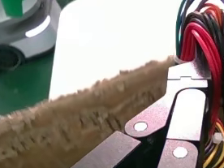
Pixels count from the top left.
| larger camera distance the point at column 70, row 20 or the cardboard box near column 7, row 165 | the point at column 70, row 20 |
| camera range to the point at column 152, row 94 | 26 cm |
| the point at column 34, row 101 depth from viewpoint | 189 cm |
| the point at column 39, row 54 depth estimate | 208 cm |
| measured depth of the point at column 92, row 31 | 84 cm |
